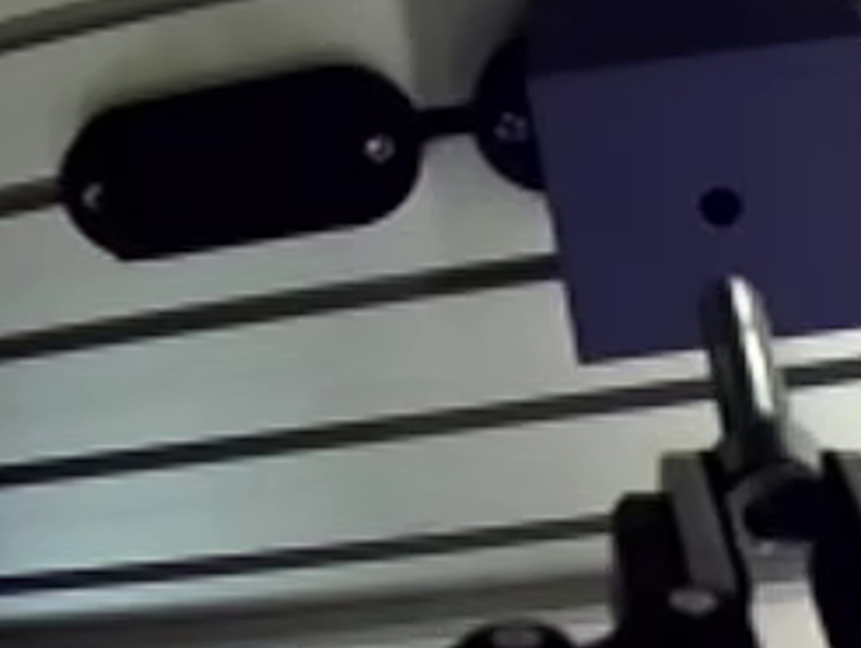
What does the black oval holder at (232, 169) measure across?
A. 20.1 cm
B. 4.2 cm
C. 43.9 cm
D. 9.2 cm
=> B
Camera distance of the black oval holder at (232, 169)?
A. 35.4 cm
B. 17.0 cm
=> A
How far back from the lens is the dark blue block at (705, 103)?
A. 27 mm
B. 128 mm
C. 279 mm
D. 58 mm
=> C
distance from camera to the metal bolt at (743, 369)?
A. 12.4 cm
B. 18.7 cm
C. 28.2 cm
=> B
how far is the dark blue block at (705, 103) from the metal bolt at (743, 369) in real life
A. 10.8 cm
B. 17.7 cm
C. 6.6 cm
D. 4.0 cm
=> A
